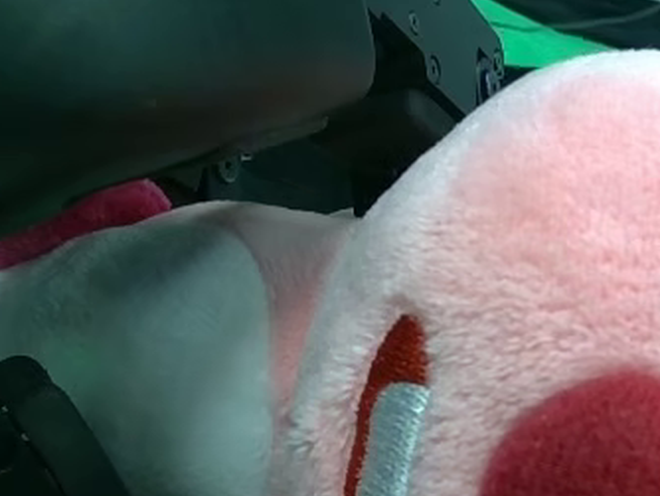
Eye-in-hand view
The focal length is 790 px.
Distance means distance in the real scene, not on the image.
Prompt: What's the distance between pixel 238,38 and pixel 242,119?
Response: Straight-line distance, pixel 238,38 to pixel 242,119: 7 mm.

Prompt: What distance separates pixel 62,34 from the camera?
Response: The z-distance from the camera to pixel 62,34 is 64 mm.

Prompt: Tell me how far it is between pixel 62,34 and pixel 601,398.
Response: Between pixel 62,34 and pixel 601,398, the distance is 52 mm.

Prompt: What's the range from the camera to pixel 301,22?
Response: The camera is separated from pixel 301,22 by 81 mm.

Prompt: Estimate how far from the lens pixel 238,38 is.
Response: From the viewpoint of this photo, pixel 238,38 is 75 mm away.

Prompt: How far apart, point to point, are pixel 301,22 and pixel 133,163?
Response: The distance from pixel 301,22 to pixel 133,163 is 23 mm.

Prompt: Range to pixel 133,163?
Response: The distance between the lens and pixel 133,163 is 72 mm.

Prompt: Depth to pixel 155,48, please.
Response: Pixel 155,48 has a depth from the camera of 69 mm.

